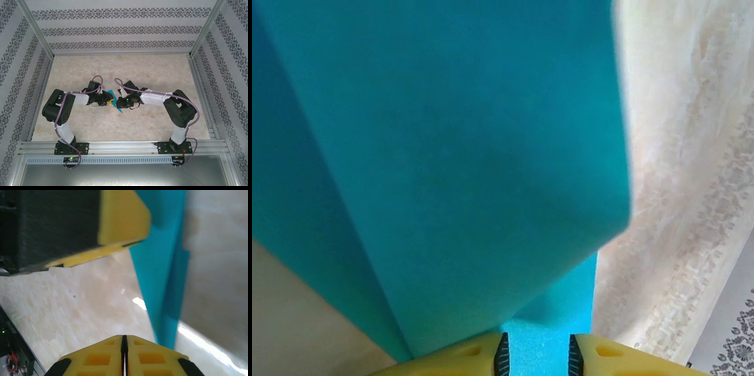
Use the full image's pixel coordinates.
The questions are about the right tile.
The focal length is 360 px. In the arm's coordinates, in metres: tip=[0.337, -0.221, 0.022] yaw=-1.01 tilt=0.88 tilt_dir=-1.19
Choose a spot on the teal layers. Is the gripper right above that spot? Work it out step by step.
Teal layers: at (452, 163)
Going straight down, the gripper lands at: (516, 333)
Gap right in the image ≈ -0.012 m
Gap up in the image ≈ 0.055 m
Image right, in the arm's axes = (cos(yaw), sin(yaw)) = (cos(-1.01), sin(-1.01)) = (0.532, -0.847)
Image up, in the arm's axes = (-sin(yaw), cos(yaw)) = (0.847, 0.532)
Move = gap right · image right + gap up · image up = -0.012 · (0.532, -0.847) + 0.055 · (0.847, 0.532) = (0.040, 0.039) m
New position = tip + move = (0.337, -0.221) + (0.040, 0.039) = (0.377, -0.182) m
Length of the move = √(0.040² + 0.039²) = 0.056 m
Lined up (within 0.02 m)? 0.056 ≥ 0.02, so no
